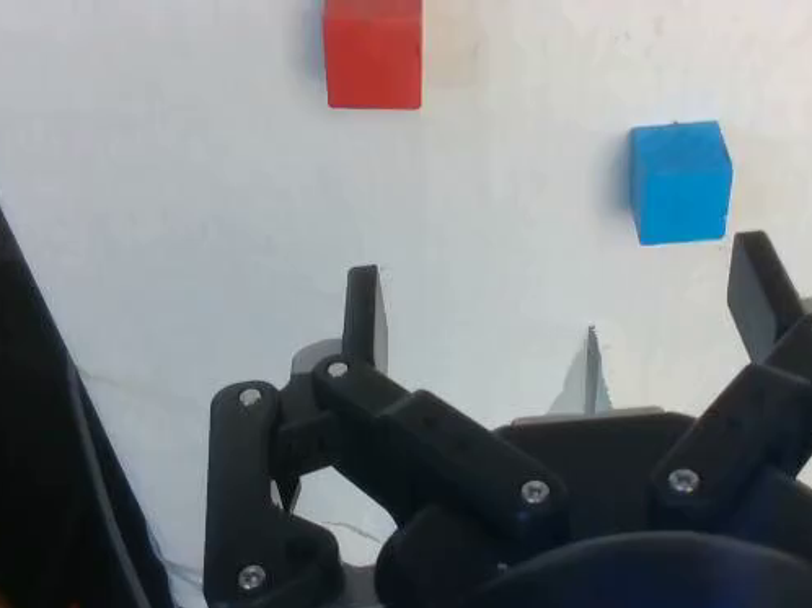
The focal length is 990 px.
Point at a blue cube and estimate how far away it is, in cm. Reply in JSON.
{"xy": [679, 181], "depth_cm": 55.1}
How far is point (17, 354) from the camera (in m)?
1.417
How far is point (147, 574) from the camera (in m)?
0.988
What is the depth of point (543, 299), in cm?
67.8
